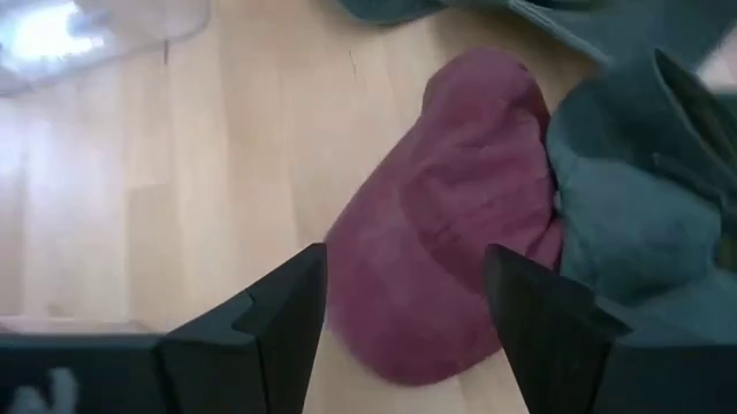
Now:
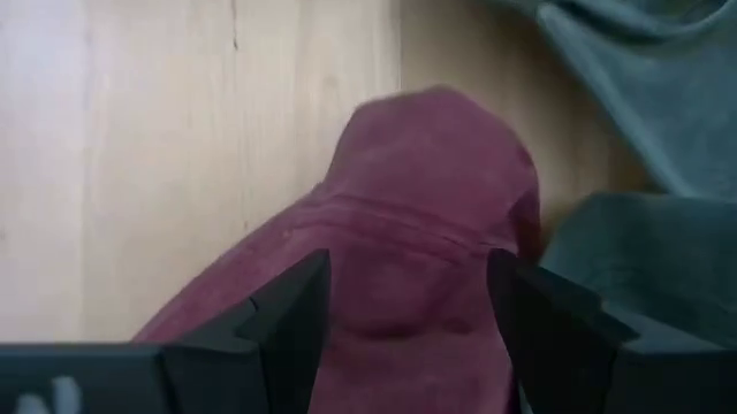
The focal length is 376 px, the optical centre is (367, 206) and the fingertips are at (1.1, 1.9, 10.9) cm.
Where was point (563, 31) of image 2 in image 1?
[528, 8]
